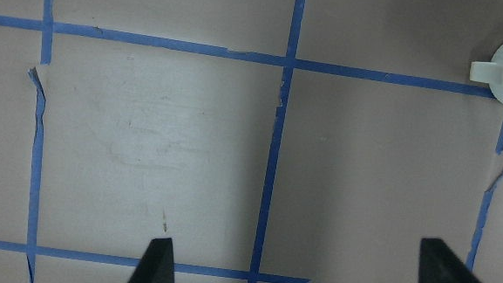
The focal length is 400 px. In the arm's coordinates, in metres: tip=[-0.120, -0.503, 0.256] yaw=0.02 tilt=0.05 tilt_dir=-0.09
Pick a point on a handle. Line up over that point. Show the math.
Handle: at (491, 72)
Spot straight below the gripper: (263, 128)
Gap right in the image ~ 0.207 m
Gap up in the image ~ 0.054 m
Image right, in the arm's axes = (cos(yaw), sin(yaw)) = (cos(0.02), sin(0.02)) = (1.000, 0.020)
Image up, in the arm's axes = (-sin(yaw), cos(yaw)) = (-0.020, 1.000)
Move = gap right * image right + gap up * image up = 0.207 * (1.000, 0.020) + 0.054 * (-0.020, 1.000) = (0.206, 0.058) m
Target = tip + move = (-0.120, -0.503) + (0.206, 0.058) = (0.086, -0.445) m
Distance to move = sqrt(0.206**2 + 0.058**2) = 0.214 m
Lined up to begin with (within 0.02 m)? 0.214 >= 0.02, so no
